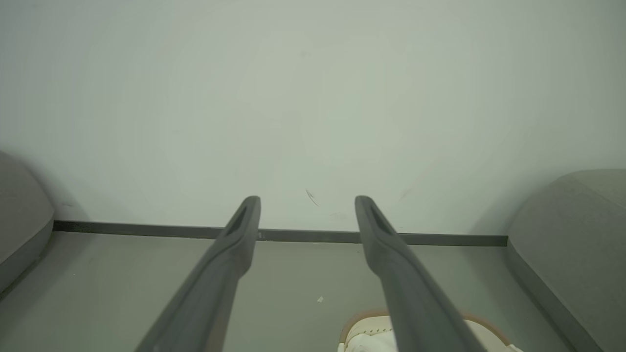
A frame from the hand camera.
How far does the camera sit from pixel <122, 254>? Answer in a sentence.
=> I'd say 65.3 cm.
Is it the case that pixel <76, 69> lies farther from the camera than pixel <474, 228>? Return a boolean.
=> false
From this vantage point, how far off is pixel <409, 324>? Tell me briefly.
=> 7.5 cm.
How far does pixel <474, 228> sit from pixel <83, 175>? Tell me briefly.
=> About 117.6 cm apart.
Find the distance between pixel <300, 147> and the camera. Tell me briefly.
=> Depth: 59.0 cm.
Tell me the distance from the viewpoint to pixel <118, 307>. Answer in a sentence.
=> The depth is 52.0 cm.
